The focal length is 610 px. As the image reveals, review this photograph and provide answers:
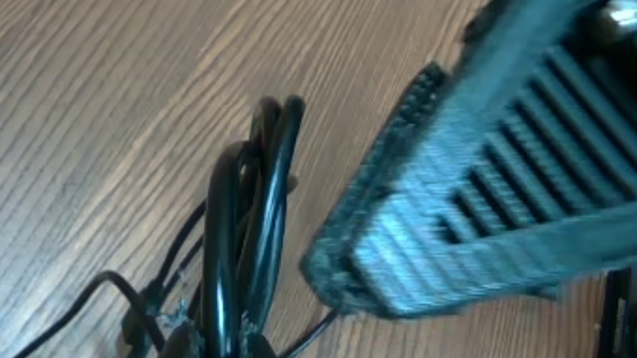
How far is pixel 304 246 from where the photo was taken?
42.2 cm

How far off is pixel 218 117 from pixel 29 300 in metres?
0.180

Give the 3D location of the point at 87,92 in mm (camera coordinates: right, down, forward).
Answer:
(-160, -59, 402)

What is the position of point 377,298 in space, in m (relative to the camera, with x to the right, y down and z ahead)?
(0.010, 0.021, 0.111)

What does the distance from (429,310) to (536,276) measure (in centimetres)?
1.9

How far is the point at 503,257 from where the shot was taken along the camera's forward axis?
0.111 metres

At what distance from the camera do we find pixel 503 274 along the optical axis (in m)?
0.111

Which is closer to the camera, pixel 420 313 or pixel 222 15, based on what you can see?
pixel 420 313

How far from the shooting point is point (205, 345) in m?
0.093

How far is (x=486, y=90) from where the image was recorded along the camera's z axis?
0.112 meters

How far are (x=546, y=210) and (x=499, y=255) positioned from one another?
0.039 ft

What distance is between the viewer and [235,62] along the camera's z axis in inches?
18.24

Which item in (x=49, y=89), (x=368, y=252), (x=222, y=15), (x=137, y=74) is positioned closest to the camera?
(x=368, y=252)

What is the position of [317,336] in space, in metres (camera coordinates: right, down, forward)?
(-0.002, 0.100, 0.400)

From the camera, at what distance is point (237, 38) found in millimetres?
474

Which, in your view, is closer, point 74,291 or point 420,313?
point 420,313

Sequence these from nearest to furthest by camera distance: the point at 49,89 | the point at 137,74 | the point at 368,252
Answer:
the point at 368,252
the point at 49,89
the point at 137,74

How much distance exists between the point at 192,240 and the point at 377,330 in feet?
0.450

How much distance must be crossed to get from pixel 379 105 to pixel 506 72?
0.394 meters

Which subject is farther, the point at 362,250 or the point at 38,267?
the point at 38,267

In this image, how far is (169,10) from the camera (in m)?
0.459

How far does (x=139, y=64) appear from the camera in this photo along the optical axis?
428mm

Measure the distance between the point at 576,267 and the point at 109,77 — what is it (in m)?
0.368
